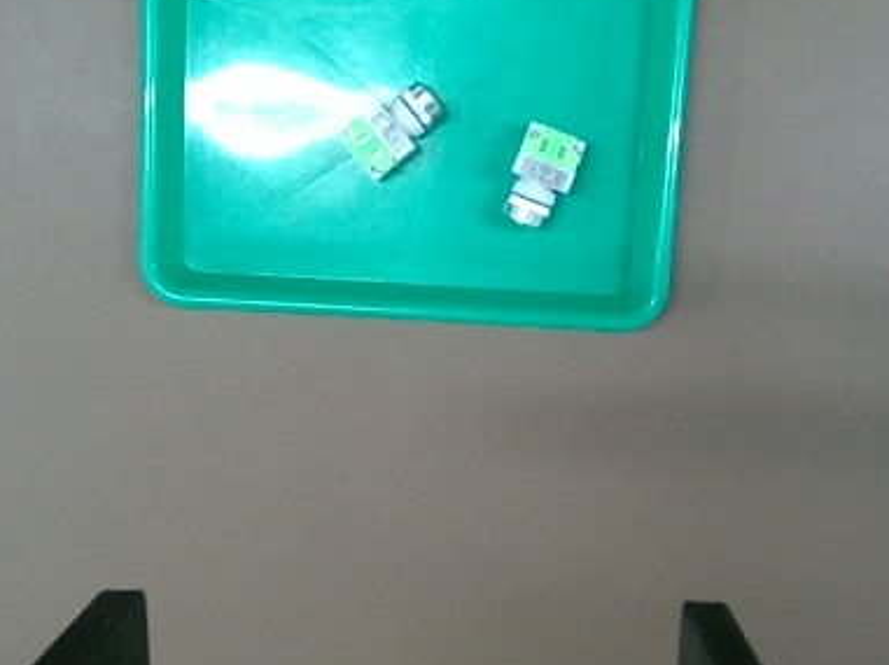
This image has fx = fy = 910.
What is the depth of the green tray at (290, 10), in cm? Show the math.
Real span ≈ 33.3 cm
Edges: (145, 97), (679, 127)
Apparent span = √((679 − 145)² + (127 − 97)²) = 535 px
Distance = focal length × real span / apparent span = 910 × 33.3 / 535 = 56.6 cm
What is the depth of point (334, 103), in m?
0.583
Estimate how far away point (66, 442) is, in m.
0.614
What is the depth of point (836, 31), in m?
0.579
